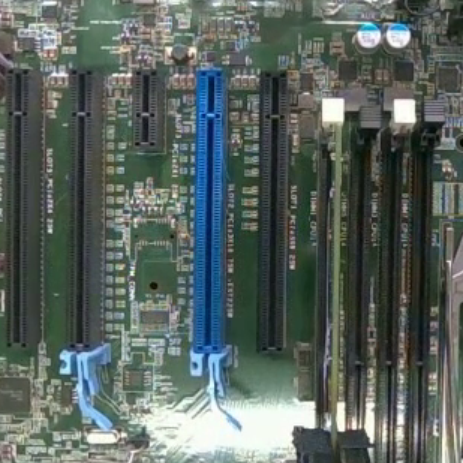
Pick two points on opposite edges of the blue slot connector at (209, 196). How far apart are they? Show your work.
Actual span: about 9.4 cm
Edges: (208, 361), (211, 68)
Span in pixels = sqrt((211 - 208)^2 + (361 - 68)^2) = 293 px
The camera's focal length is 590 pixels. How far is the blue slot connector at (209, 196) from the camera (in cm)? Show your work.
Distance from the camera = focal length * actual span / span in pixels = 590 * 9.4 / 293 = 18.9 cm
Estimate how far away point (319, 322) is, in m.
0.197
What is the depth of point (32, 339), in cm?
19.2
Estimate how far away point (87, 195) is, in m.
0.191
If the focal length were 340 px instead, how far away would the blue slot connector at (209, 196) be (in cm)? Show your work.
Distance from the camera = focal length * actual span / span in pixels = 340 * 9.4 / 293 = 10.9 cm
